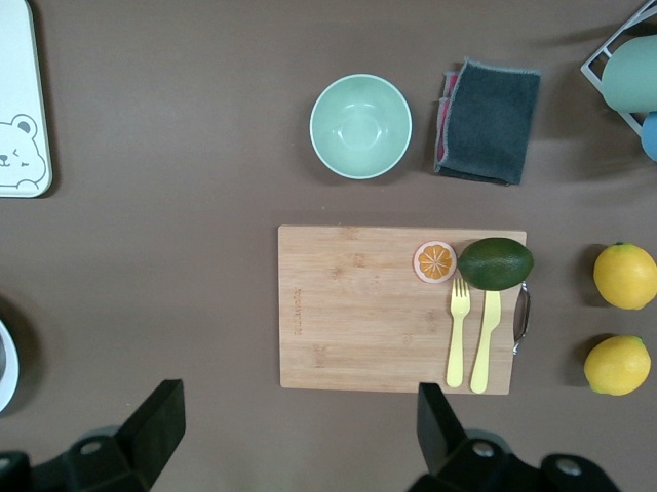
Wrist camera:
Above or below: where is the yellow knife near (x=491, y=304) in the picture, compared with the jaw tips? Above
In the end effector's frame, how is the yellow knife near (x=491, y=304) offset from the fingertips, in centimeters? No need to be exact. right 23, then down 6, then forward 37
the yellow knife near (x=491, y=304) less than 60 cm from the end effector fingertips Yes
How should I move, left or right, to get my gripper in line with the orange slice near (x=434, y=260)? right
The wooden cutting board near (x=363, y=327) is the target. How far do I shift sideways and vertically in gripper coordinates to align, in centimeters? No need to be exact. right 6, then down 10
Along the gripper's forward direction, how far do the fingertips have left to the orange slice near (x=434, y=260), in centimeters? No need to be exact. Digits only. 37
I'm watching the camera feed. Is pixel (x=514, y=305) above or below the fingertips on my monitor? Above
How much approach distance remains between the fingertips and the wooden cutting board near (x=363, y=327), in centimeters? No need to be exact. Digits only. 39
